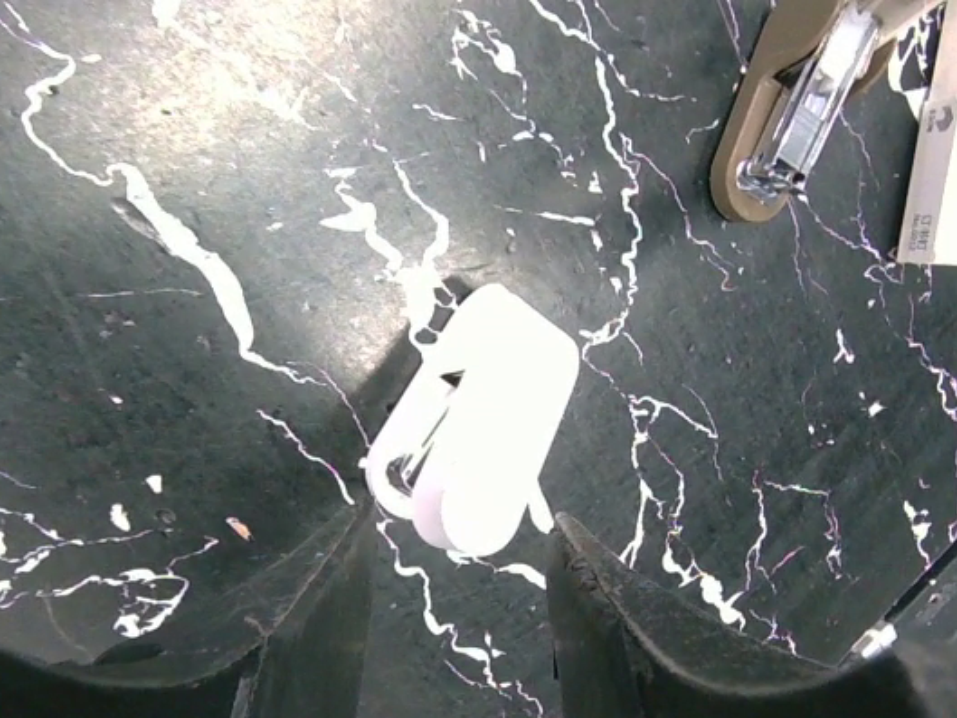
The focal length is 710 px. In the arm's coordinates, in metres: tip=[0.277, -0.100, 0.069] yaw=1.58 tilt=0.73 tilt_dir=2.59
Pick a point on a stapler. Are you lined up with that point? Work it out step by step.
Stapler: at (824, 49)
Where the gripper would land if lowered straight down: (434, 508)
Gap right in the image ≈ 0.126 m
Gap up in the image ≈ 0.110 m
Image right, in the arm's axes = (cos(yaw), sin(yaw)) = (cos(1.58), sin(1.58)) = (-0.009, 1.000)
Image up, in the arm's axes = (-sin(yaw), cos(yaw)) = (-1.000, -0.009)
Move = gap right · image right + gap up · image up = 0.126 · (-0.009, 1.000) + 0.110 · (-1.000, -0.009) = (-0.111, 0.125) m
Goal = tip + move = (0.277, -0.100) + (-0.111, 0.125) = (0.166, 0.025) m
Distance to move = √((-0.111)² + 0.125²) = 0.167 m
Lined up (within 0.02 m)? 0.167 ≥ 0.02, so no
